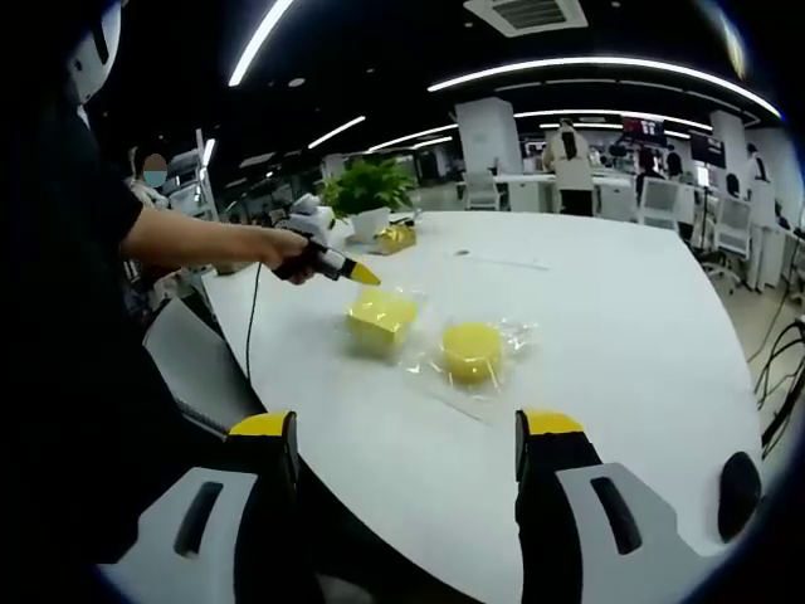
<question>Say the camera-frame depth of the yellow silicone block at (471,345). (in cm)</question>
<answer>30.7 centimeters</answer>
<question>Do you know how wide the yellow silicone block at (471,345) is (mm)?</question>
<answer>69 millimeters</answer>
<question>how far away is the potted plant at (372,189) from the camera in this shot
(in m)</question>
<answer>0.898 meters</answer>
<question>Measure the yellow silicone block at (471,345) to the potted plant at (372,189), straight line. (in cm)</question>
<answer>76.8 centimeters</answer>
